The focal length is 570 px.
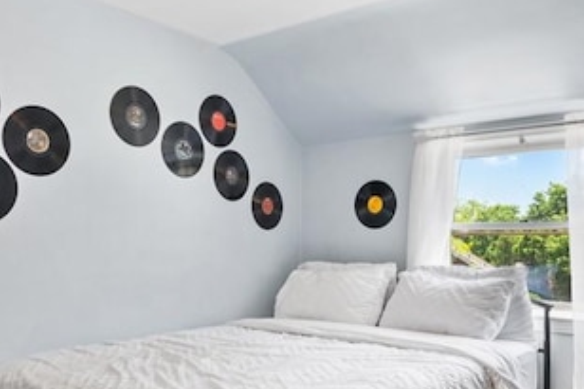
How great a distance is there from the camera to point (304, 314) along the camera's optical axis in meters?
3.41

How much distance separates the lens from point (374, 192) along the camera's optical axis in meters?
3.84

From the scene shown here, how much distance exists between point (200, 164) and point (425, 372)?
6.28ft

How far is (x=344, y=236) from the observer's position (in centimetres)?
396

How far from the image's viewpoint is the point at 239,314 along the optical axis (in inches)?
142

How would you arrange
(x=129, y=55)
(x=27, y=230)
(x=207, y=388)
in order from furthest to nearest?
(x=129, y=55), (x=27, y=230), (x=207, y=388)

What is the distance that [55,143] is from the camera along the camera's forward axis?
2729mm

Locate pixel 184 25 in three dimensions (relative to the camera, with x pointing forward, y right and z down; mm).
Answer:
(3247, -578, -895)

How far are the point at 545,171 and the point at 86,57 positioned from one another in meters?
2.57

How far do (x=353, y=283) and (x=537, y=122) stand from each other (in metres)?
1.38

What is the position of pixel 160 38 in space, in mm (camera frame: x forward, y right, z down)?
(3246, -713, -825)

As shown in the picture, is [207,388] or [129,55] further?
[129,55]

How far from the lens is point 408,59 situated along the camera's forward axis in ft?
10.5

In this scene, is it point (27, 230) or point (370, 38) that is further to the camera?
point (370, 38)

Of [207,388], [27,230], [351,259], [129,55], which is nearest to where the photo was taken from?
[207,388]

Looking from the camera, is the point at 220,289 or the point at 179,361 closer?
the point at 179,361

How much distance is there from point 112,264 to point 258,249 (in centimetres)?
111

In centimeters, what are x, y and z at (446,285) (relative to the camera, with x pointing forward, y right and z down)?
(304, 83, 50)

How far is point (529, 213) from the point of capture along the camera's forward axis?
11.1ft

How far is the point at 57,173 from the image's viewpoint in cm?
273

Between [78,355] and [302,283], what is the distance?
5.12ft

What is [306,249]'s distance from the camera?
415 cm

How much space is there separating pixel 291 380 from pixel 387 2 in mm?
1854
